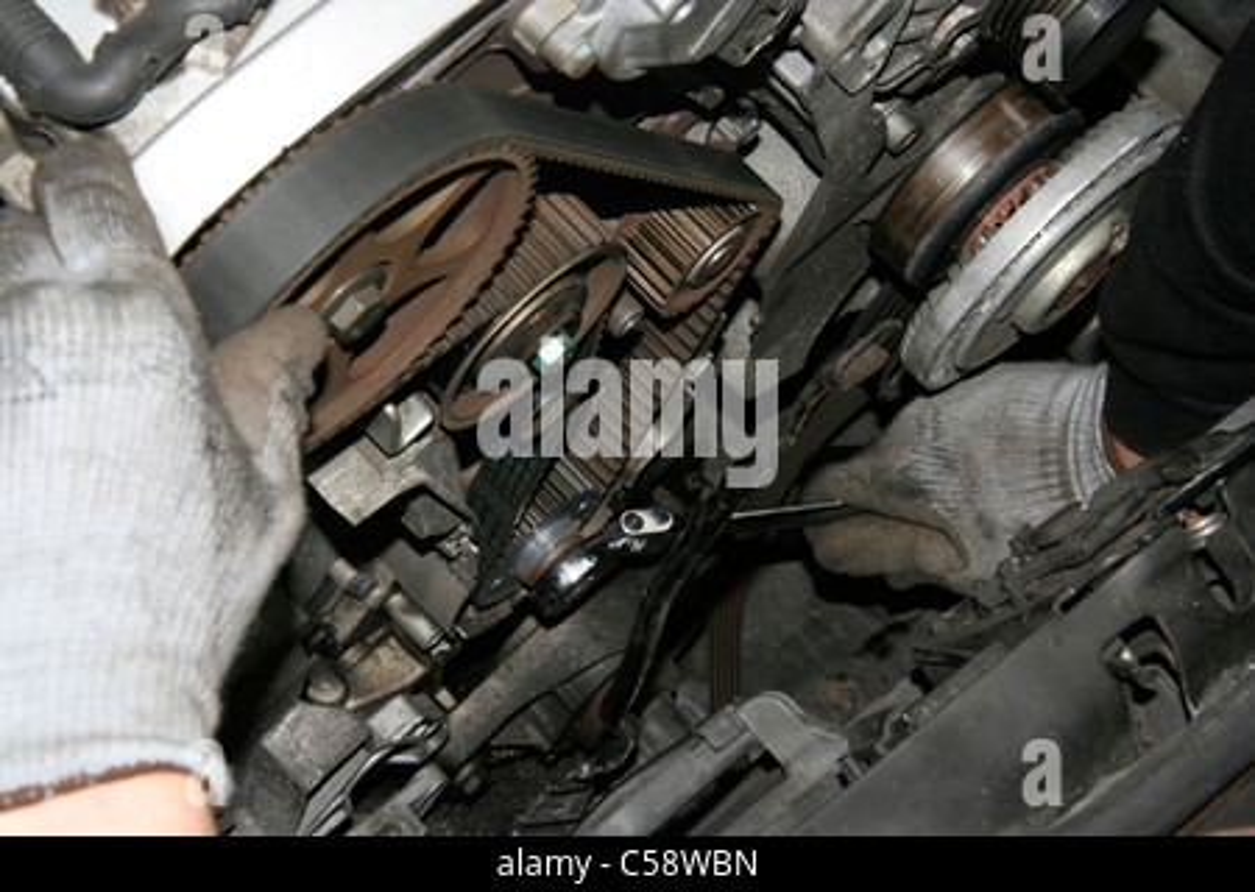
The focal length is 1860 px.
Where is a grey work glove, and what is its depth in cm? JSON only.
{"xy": [966, 478], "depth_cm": 72.5}
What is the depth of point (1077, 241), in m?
0.653
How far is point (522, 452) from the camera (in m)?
0.632
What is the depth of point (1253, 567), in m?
0.580
